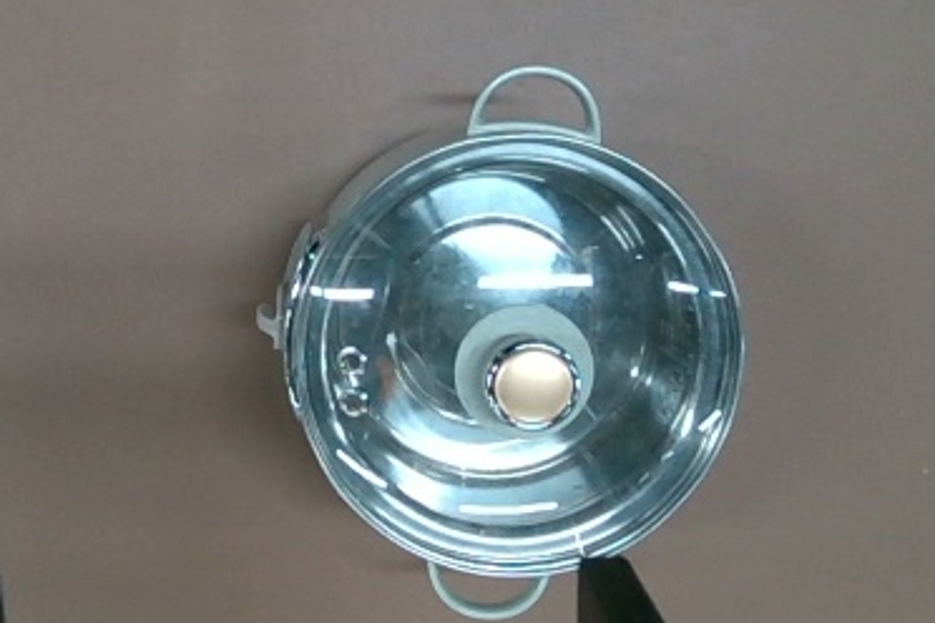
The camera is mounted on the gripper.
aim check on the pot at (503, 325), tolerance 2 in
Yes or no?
no

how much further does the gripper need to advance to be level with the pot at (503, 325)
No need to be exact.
32 cm

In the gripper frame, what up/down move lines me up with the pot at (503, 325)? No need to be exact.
3 cm down

